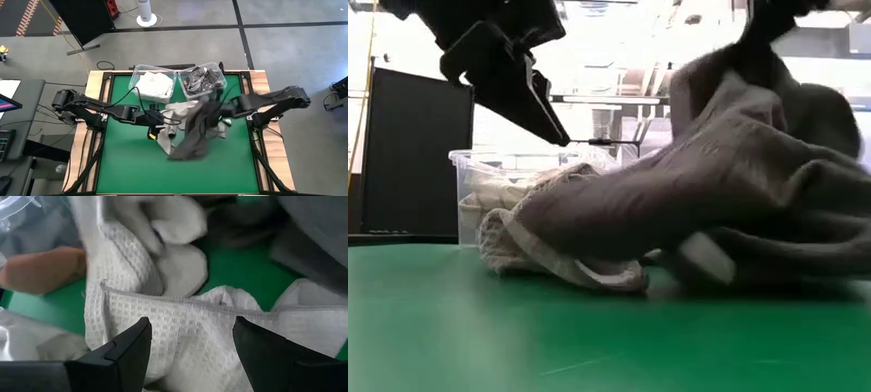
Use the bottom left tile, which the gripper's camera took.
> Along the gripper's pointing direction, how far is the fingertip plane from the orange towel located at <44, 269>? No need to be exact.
roughly 6 inches
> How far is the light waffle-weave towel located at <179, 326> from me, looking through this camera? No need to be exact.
roughly 6 inches
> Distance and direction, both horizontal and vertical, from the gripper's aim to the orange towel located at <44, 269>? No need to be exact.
left 8 inches / up 0 inches
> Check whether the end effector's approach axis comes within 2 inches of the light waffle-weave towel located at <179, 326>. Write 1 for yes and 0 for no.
1
